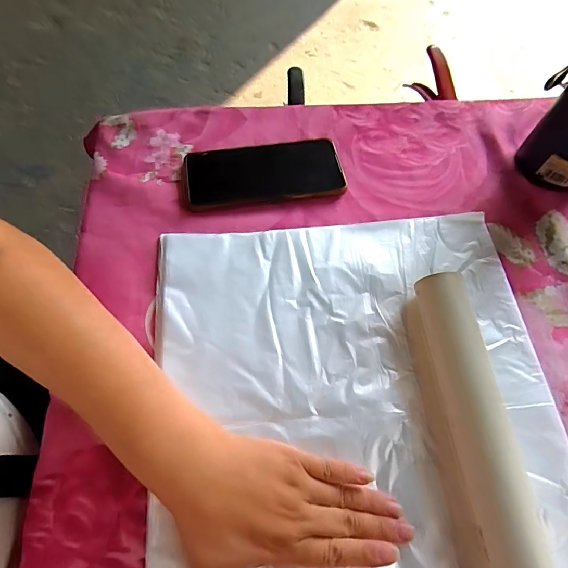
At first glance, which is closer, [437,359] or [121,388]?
[121,388]

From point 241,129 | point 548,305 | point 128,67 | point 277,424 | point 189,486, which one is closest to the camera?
point 189,486

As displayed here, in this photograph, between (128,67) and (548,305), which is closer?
(548,305)

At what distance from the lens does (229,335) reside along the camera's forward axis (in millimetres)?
336

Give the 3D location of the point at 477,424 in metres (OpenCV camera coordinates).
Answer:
(0.137, 0.099, 0.296)

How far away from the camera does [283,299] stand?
1.160 feet

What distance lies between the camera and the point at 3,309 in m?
0.24

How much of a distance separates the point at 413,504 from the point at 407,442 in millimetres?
40

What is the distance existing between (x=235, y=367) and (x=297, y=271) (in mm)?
102

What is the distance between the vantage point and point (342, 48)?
1.37 metres

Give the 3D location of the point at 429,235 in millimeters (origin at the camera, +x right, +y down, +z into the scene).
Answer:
(137, -47, 386)

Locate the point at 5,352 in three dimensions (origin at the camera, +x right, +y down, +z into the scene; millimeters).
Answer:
(-180, 44, 254)

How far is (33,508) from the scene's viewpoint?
0.29 m

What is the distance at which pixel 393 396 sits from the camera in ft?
1.05

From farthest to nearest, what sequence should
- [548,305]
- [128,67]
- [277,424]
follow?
[128,67], [548,305], [277,424]

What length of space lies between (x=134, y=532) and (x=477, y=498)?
234mm

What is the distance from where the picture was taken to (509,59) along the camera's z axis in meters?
1.58

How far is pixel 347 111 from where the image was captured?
464 mm

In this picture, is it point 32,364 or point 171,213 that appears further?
point 171,213

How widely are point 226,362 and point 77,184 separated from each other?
3.249ft

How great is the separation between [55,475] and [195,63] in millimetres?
1381

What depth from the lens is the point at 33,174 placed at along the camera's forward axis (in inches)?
43.01

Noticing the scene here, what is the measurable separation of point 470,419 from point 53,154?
121.4cm
